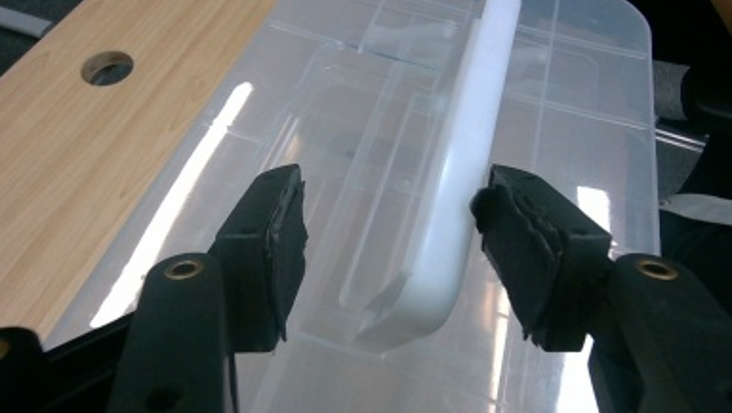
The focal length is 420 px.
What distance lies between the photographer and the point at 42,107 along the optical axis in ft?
1.25

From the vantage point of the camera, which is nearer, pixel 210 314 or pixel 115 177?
pixel 210 314

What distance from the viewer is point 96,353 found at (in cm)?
6.7

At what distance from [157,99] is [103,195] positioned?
0.354 feet

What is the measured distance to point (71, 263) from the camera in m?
0.31

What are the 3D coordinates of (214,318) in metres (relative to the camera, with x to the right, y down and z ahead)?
(-0.023, 0.017, 0.062)

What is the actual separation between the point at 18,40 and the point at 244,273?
1.72 m

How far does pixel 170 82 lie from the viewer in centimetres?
40.5

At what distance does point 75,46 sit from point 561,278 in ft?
1.68

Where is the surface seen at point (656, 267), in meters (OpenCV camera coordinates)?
(0.052, 0.011, 0.074)

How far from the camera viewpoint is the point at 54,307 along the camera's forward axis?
11.65 inches

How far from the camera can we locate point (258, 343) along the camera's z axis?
0.08 meters

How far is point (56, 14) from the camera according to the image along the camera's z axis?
4.494 ft

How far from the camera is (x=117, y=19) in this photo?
443 mm

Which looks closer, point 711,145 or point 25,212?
point 25,212

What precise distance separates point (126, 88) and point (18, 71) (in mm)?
110

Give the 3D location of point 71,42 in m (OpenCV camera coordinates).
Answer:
(-0.305, -0.170, 0.423)

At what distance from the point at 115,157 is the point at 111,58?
13.1 cm

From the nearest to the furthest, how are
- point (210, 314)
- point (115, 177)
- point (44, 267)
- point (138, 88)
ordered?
point (210, 314) → point (44, 267) → point (115, 177) → point (138, 88)

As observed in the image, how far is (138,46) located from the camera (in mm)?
426

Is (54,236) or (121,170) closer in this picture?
(54,236)

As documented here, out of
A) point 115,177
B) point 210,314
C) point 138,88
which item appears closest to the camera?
point 210,314
